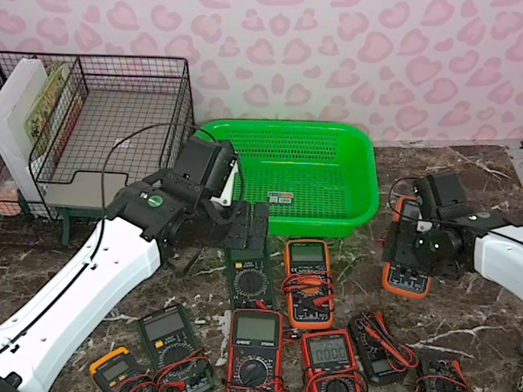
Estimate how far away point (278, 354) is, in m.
0.875
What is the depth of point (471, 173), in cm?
118.9
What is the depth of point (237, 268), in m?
0.999
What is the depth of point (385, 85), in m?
1.148
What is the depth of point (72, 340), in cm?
48.0
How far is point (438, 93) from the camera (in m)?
1.165
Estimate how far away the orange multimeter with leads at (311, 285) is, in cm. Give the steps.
Endpoints: (311, 240), (311, 330)
True size ≈ 17.2 cm
Size in pixels = 330 - 240 = 90 px
Focal length ≈ 530 px
Distance = focal length · true size / size in pixels = 530 · 17.2 / 90 = 101.3 cm
